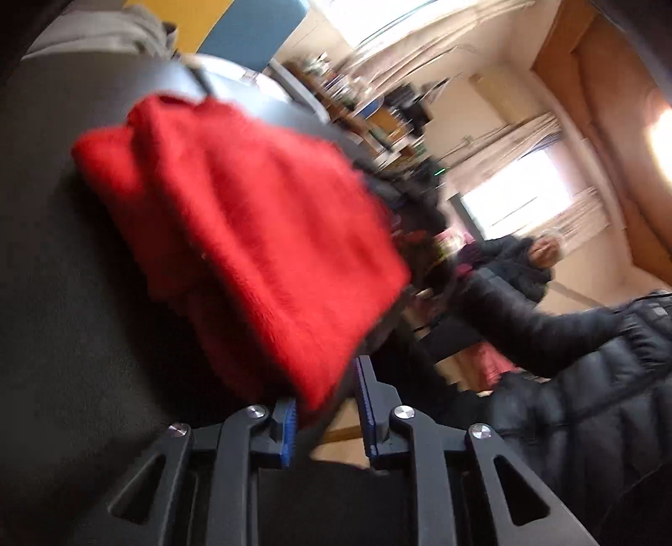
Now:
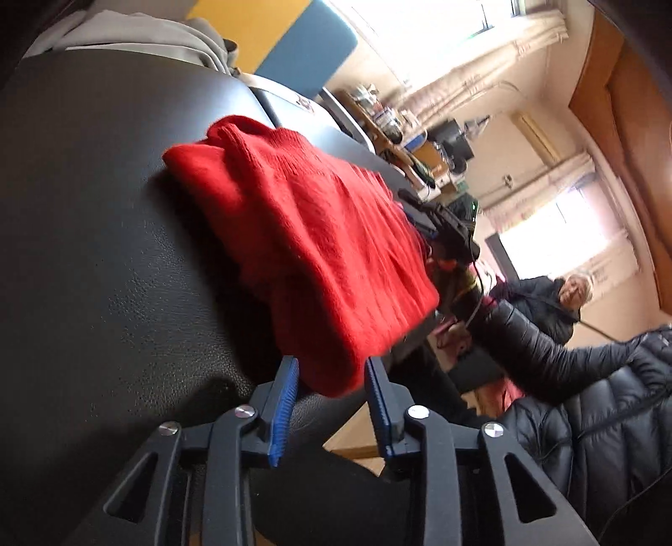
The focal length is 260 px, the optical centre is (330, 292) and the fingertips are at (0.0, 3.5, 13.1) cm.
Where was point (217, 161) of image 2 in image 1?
[125, 145]
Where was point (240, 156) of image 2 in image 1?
[146, 133]
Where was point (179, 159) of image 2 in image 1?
[84, 152]
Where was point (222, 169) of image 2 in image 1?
[129, 154]
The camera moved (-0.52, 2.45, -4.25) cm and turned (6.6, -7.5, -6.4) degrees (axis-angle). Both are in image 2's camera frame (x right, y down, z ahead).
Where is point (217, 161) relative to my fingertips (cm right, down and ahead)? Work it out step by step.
In image 1: (125, 145)
Lens distortion: too large to triangulate
Depth: about 15.1 cm
Right of the camera: about -7.9 cm
Down from the camera: about -9.1 cm
From the fingertips = (right, down, depth) - fingertips = (-7.9, -9.1, 15.1) - (0.0, 3.5, 13.1) = (-7.9, -12.6, 2.0) cm
Between the fingers? no
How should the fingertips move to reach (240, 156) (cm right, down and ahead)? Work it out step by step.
In image 1: (146, 133)
Lens distortion: too large to triangulate
Depth: about 15.0 cm
Right of the camera: about -6.1 cm
Down from the camera: about -9.1 cm
From the fingertips = (right, down, depth) - fingertips = (-6.1, -9.1, 15.0) - (0.0, 3.5, 13.1) = (-6.1, -12.6, 1.9) cm
Between the fingers? no
